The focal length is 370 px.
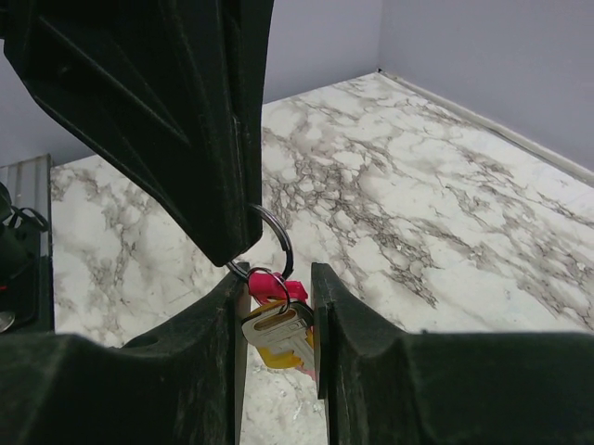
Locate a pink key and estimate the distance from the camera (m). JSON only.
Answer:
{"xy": [266, 288], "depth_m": 0.120}

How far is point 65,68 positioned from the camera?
10.5 cm

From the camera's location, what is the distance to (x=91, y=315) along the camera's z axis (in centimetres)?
41.1

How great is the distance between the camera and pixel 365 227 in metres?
0.483

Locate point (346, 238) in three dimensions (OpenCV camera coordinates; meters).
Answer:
(0.062, 0.019, 0.471)

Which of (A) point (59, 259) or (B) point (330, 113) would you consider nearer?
(A) point (59, 259)

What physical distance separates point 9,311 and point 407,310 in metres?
0.449

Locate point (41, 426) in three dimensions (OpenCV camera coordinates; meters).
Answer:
(-0.021, 0.016, 0.029)

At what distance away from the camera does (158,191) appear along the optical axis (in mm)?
110

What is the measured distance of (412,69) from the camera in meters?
0.802

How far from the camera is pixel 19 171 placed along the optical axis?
2.090 ft

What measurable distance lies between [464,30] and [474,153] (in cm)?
24.4

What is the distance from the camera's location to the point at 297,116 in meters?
0.716

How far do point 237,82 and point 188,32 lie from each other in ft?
0.059

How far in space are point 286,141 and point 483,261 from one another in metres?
0.378

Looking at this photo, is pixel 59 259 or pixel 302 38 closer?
pixel 59 259

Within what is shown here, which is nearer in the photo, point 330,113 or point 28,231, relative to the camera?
point 28,231

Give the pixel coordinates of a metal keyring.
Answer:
(289, 244)

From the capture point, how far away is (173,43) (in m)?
0.084
